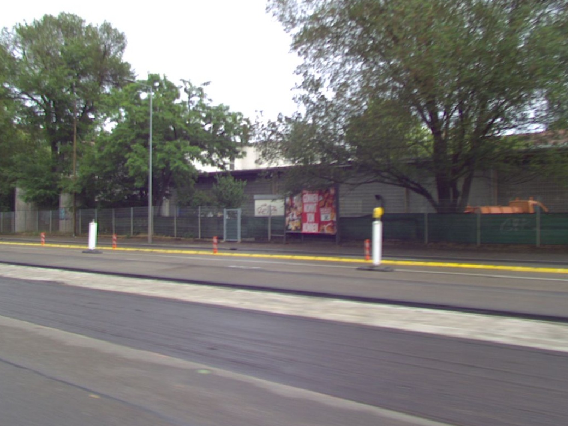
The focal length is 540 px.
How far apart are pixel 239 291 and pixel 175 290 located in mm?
1486

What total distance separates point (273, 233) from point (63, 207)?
25.7 metres

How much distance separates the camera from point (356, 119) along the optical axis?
2451 centimetres

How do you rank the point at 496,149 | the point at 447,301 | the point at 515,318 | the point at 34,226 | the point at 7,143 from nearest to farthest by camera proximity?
the point at 515,318 → the point at 447,301 → the point at 496,149 → the point at 34,226 → the point at 7,143

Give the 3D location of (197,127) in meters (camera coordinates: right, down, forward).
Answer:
(-6.29, -6.02, 39.13)

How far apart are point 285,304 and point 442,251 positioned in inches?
729

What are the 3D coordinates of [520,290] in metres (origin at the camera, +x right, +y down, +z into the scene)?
(4.30, 1.38, 10.33)

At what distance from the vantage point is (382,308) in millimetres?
9347

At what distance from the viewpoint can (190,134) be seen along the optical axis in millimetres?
38493

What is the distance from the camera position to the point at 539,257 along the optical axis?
22618 millimetres

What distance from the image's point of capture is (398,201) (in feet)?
133

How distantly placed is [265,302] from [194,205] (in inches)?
1099

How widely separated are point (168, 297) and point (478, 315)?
233 inches

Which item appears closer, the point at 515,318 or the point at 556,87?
the point at 515,318

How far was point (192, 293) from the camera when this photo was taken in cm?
1154

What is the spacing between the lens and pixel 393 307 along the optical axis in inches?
369

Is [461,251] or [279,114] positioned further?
[279,114]

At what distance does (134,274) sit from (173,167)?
2306 cm

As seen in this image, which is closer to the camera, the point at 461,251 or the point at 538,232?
the point at 538,232

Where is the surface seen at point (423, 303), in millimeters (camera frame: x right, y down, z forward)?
(2299, 1464, 9293)

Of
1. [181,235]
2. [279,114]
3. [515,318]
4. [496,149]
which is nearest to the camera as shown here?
[515,318]

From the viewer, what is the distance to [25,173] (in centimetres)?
5132

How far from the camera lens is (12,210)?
58959 mm
